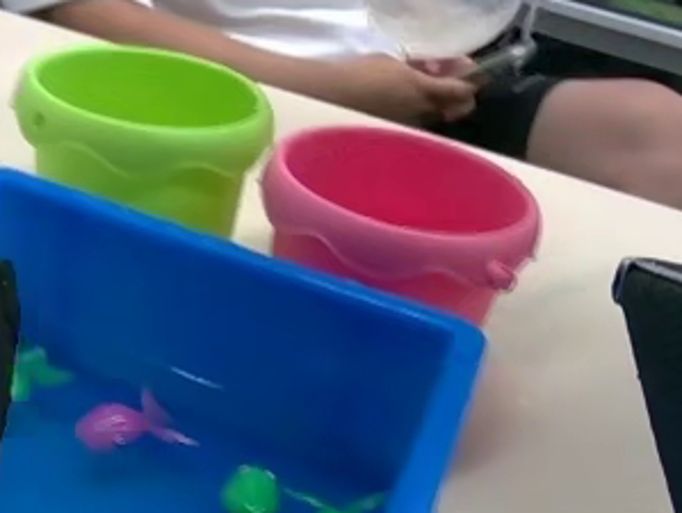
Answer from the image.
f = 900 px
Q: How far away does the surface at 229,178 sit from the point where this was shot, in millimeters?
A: 377 mm.
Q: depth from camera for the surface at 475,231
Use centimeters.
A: 40.0 cm.
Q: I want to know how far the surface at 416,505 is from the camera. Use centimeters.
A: 22.5 cm.
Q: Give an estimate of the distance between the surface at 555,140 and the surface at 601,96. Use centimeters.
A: 5.8 cm.
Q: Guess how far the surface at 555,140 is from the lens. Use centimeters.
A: 90.9 cm.
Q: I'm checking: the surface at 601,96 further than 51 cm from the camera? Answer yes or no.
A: Yes.
